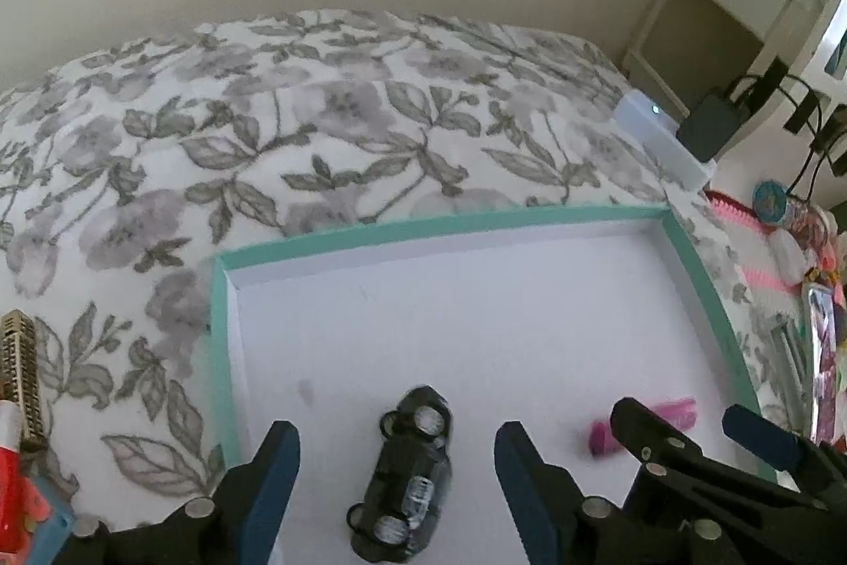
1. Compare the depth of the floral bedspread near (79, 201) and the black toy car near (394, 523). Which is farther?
the floral bedspread
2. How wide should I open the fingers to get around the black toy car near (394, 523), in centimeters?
around 3.0 cm
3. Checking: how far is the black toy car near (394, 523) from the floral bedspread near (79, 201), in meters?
around 0.280 m
